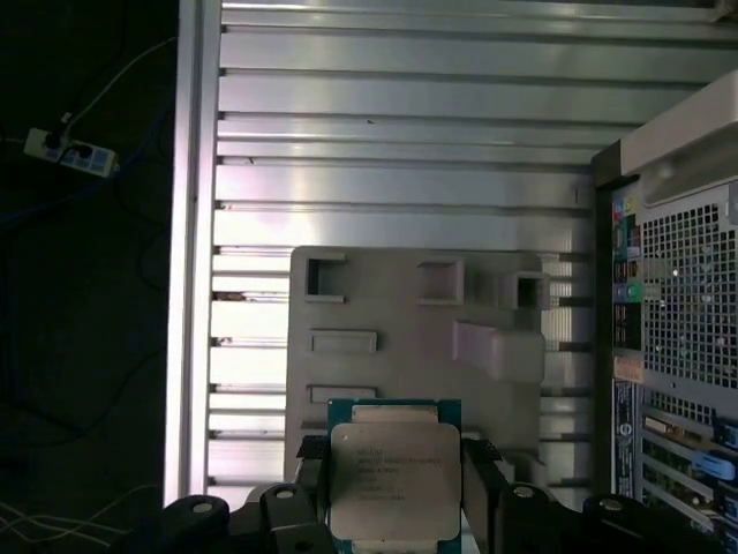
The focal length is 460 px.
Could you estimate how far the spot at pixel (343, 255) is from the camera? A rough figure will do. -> roughly 35 centimeters
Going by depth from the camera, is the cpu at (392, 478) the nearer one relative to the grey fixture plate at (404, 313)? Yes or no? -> yes
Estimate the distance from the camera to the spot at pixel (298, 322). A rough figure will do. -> roughly 39 centimeters
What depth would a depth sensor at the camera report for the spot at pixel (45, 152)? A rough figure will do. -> roughly 119 centimeters
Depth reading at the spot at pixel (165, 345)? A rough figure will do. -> roughly 119 centimeters
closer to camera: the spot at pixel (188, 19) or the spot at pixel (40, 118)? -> the spot at pixel (188, 19)
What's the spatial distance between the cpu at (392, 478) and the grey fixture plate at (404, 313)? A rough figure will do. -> roughly 25 centimeters
